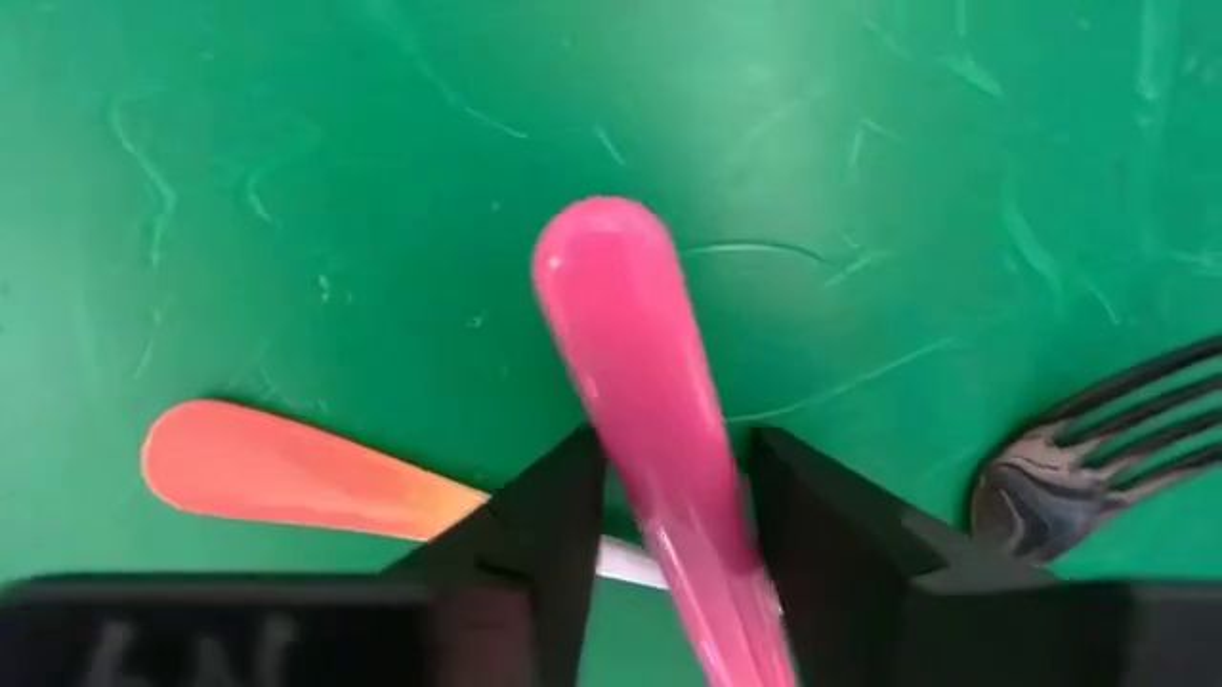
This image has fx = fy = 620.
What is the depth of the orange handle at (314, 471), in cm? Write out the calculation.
True size ~ 1.6 cm
Opposite edges: (306, 525), (321, 430)
Size in pixels = sqrt((321 - 306)**2 + (525 - 430)**2) = 96 px
Distance from the camera = focal length * true size / size in pixels = 620 * 1.6 / 96 = 10.3 cm
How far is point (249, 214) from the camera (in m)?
0.088
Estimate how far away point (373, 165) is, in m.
0.087
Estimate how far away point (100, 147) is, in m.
0.085
